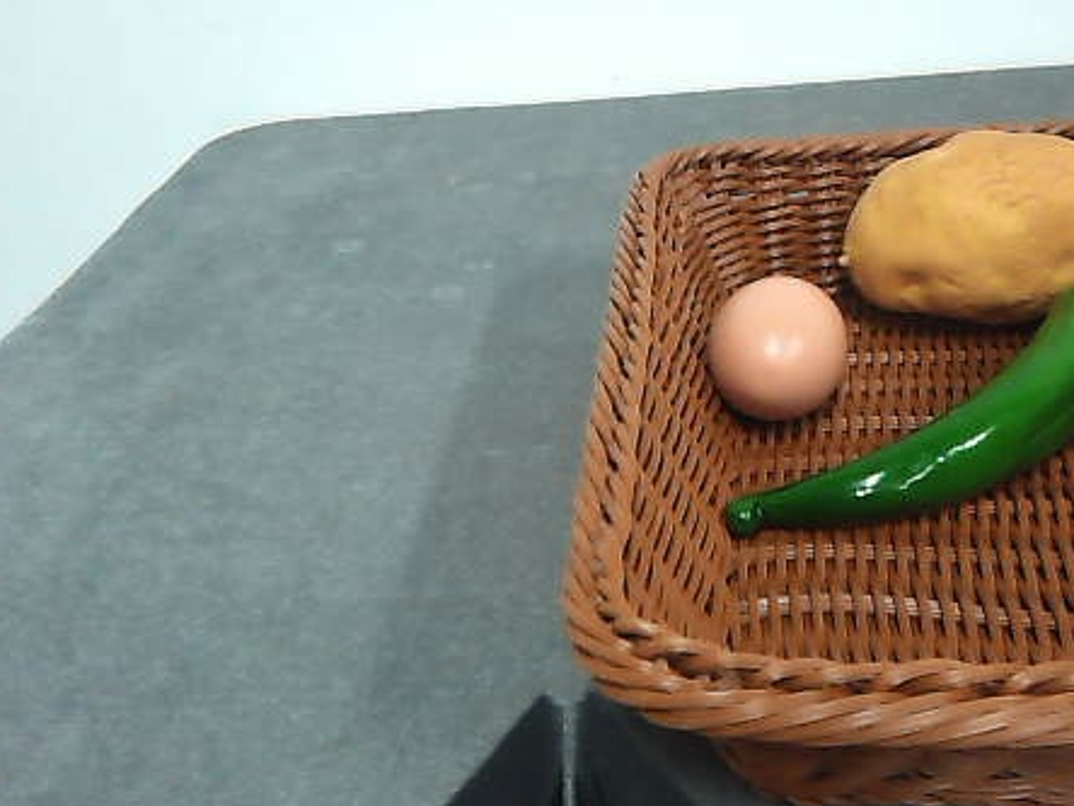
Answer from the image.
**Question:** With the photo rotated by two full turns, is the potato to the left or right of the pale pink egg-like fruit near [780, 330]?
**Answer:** right

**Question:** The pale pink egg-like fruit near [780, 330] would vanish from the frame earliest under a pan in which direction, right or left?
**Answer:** left

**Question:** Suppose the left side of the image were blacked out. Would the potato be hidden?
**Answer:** no

